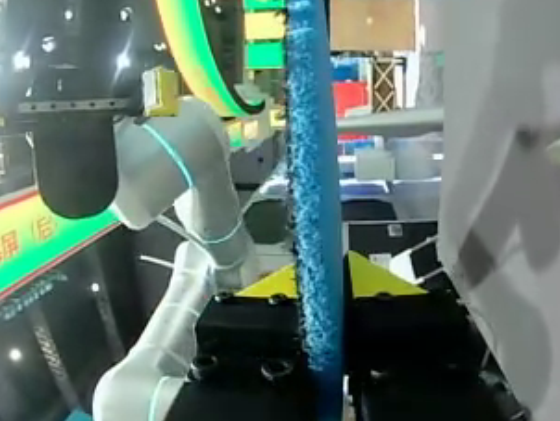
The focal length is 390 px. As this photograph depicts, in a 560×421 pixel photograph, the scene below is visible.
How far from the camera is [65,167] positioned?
0.26 metres

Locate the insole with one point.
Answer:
(306, 115)

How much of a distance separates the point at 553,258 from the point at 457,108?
1.515 ft

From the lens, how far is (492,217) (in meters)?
0.57

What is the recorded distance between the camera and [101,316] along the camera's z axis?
6.66m

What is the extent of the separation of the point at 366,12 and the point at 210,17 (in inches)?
154.21

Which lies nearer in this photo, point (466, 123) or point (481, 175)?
point (481, 175)

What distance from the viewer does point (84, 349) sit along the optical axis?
20.148 ft

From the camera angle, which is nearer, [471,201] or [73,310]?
[471,201]

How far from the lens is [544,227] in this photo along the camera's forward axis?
0.40 metres

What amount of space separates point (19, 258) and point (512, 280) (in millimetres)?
5914

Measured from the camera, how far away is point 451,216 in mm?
825

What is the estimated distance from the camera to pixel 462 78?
2.234ft

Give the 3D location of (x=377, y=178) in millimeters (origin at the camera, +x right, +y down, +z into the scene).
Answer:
(1477, -464, 5880)

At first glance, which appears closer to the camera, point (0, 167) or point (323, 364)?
point (323, 364)

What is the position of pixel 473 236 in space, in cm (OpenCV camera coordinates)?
(35.1, 6.2, 66.8)

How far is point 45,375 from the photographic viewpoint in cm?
519.2

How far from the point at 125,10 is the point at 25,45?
7.874 ft
